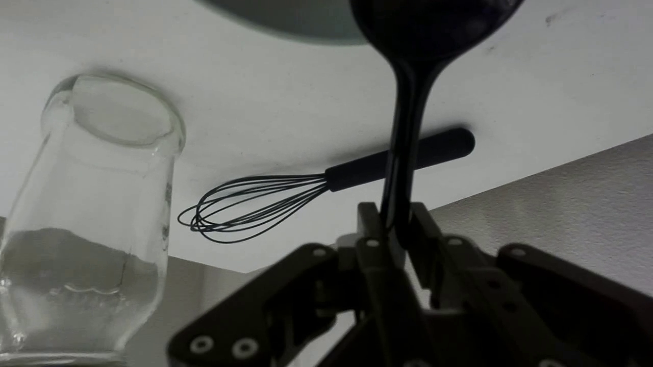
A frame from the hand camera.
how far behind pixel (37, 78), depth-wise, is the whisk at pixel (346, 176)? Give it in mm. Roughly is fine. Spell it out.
Eighty-two millimetres.
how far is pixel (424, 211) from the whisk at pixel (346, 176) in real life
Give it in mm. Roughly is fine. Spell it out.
One hundred sixty-four millimetres.
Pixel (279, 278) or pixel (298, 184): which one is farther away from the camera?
Pixel (298, 184).
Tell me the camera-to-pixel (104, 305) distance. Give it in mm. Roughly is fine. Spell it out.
One hundred seventy-nine millimetres.
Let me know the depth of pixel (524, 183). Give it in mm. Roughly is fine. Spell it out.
Five hundred eighty-six millimetres.
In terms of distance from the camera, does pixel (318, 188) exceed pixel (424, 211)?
Yes.
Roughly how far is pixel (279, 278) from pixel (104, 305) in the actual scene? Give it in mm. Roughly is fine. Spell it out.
One hundred twenty-two millimetres.
